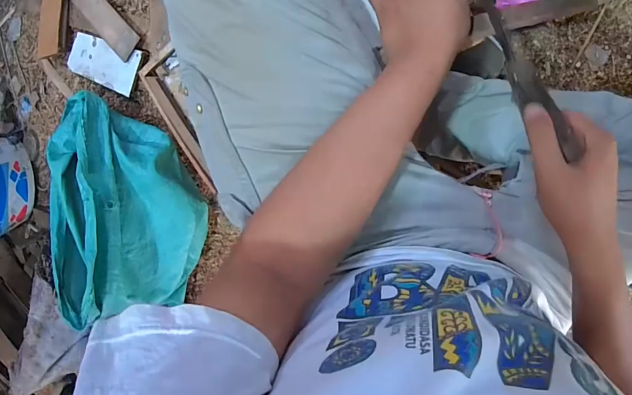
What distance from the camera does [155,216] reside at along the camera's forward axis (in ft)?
2.332

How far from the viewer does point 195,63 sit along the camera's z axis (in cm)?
31.9

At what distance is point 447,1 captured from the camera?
12.40 inches

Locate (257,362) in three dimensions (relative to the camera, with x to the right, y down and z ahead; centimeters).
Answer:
(-3.9, 9.4, 21.0)

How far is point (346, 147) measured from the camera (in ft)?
1.006

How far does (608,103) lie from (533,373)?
40.0 cm

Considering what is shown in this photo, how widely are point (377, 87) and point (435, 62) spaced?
58mm

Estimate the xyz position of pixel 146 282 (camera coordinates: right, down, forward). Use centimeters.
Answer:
(-35.3, 16.1, 71.8)

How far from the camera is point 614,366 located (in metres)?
0.235

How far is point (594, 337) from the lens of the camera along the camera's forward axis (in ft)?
0.813

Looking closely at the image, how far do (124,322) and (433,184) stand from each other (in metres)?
0.317

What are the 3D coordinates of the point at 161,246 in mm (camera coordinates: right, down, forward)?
(-315, 92, 728)

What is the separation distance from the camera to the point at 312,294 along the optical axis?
12.94 inches

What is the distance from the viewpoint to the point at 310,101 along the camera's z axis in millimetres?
324

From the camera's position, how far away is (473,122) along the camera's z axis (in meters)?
0.520
